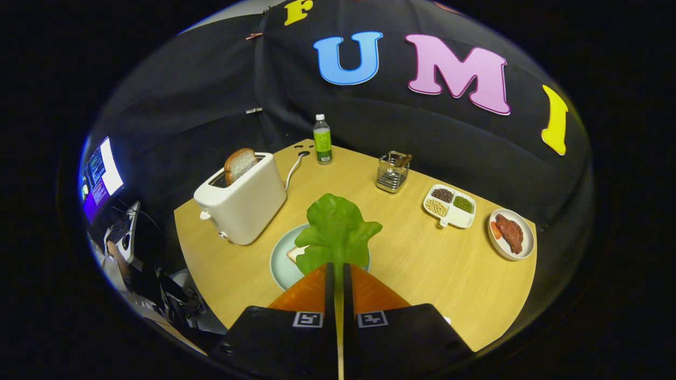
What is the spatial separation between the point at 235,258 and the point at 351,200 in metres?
0.355

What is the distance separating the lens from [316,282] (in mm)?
106

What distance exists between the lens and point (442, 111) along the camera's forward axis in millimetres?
439

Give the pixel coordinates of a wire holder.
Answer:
[393,172]

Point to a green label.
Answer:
[322,140]

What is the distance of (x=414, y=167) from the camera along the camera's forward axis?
644 mm

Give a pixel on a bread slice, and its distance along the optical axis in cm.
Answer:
[240, 163], 33.2 cm

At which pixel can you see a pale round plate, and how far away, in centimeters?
(280,261), 31.5 centimeters

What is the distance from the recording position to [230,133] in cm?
84.8

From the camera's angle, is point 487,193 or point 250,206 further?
point 487,193

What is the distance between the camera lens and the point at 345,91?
61.3cm

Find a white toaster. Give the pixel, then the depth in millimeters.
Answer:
[242,201], 327 millimeters

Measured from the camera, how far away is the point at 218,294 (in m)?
0.248

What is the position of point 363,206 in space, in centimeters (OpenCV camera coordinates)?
(6.8, 5.0, 47.1)

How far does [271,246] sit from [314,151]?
531 millimetres

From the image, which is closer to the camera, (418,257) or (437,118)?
(418,257)

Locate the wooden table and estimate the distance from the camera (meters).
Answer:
[422, 264], 0.302 meters

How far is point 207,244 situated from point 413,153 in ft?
2.503

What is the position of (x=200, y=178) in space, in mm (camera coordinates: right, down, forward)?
(-787, -86, 785)

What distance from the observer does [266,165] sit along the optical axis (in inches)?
15.12

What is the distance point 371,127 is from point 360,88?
192mm

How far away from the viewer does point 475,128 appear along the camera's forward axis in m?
0.396
